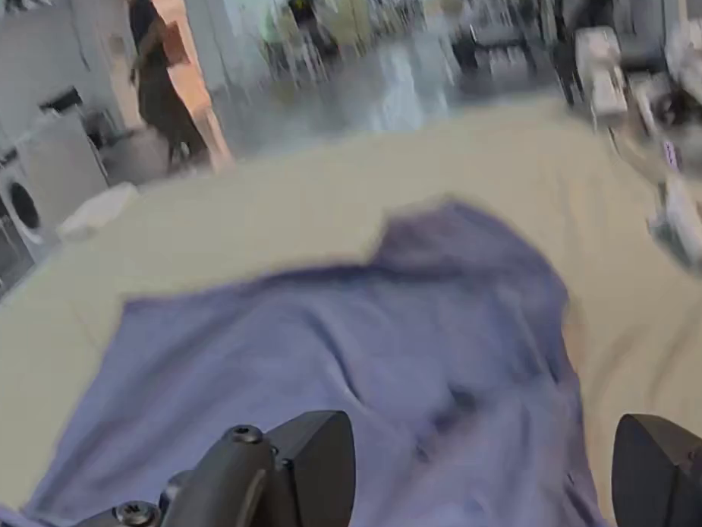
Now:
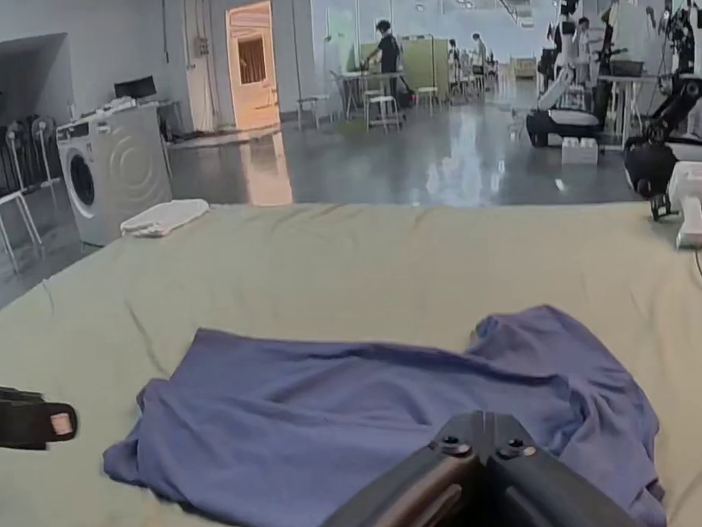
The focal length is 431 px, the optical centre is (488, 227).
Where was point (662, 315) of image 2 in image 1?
[575, 191]
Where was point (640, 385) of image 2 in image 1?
[549, 262]
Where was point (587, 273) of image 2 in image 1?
[497, 165]
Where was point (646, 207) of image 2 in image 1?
[562, 96]
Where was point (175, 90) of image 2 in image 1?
[101, 96]
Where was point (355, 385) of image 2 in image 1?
[265, 316]
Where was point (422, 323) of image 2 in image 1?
[329, 243]
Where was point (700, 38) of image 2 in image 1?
out of view
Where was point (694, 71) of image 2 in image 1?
out of view
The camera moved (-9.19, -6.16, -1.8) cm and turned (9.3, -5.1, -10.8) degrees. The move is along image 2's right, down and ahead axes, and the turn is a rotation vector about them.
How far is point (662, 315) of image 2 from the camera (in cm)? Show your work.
Same point in image 1: (575, 191)
Lens distortion: too large to triangulate
Estimated depth ≈ 64.8 cm
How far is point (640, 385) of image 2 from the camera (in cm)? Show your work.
Same point in image 1: (549, 262)
Lens distortion: too large to triangulate
Estimated depth ≈ 50.8 cm
